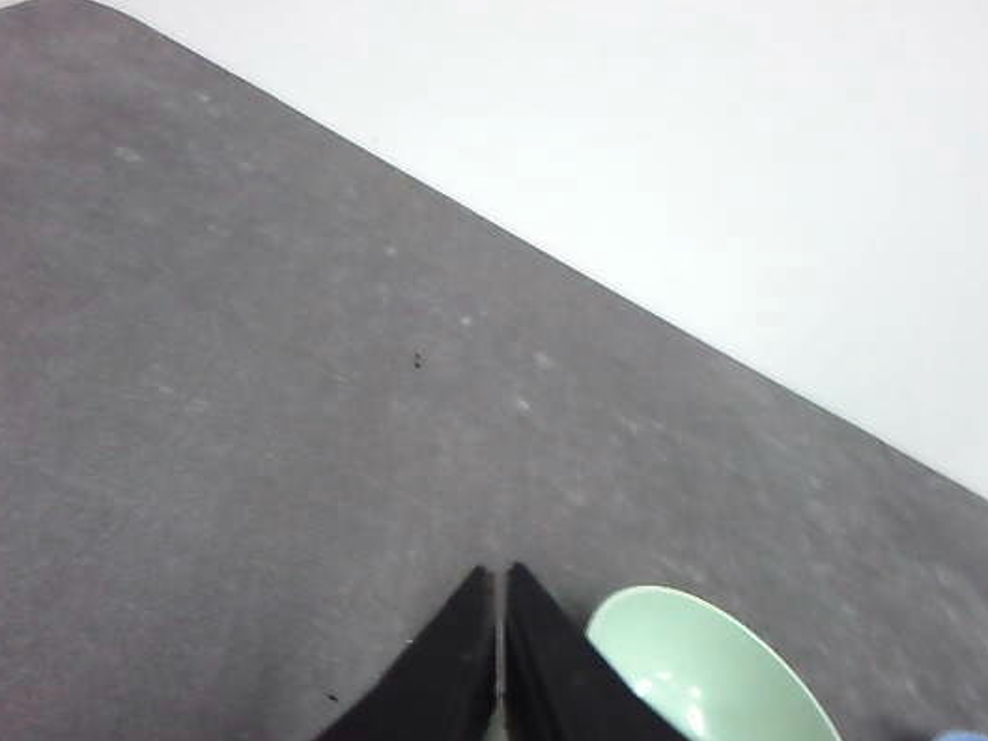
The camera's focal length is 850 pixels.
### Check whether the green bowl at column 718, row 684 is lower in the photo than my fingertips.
yes

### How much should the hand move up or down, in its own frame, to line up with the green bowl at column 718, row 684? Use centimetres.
19.4 down

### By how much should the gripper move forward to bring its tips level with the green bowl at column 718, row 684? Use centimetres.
21.4

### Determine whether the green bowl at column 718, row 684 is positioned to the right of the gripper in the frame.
yes

